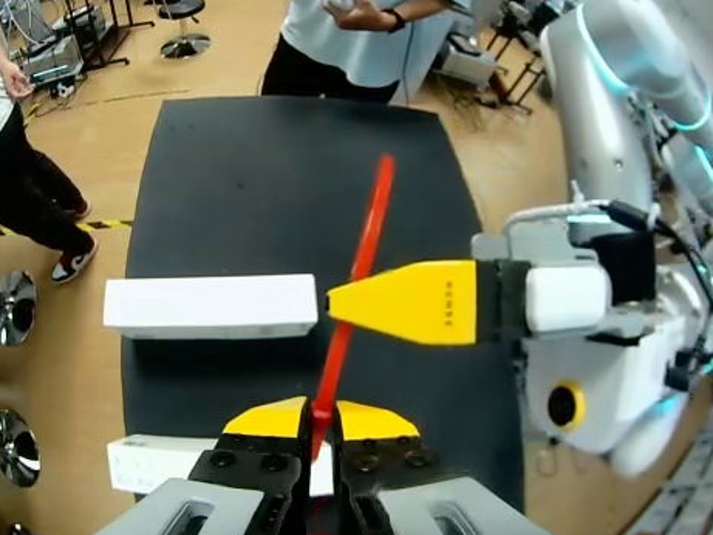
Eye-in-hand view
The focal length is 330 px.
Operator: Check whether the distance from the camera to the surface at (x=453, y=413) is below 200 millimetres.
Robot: No
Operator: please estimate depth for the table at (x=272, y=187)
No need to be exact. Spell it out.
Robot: Five hundred seventy-two millimetres
